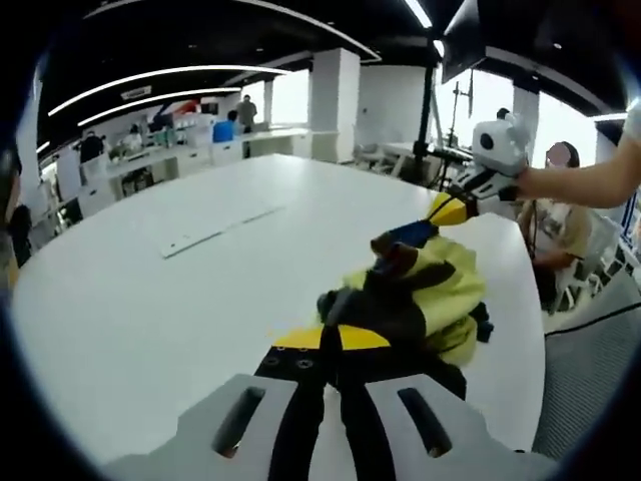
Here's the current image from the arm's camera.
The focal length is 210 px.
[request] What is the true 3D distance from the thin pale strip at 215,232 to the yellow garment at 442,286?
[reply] 38 centimetres
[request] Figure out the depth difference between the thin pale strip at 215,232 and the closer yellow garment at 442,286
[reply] 18 centimetres
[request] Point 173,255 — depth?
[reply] 30 centimetres
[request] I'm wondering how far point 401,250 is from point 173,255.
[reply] 36 centimetres
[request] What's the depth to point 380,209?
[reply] 49 centimetres
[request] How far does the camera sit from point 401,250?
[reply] 17 centimetres
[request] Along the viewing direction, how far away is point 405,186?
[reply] 68 centimetres
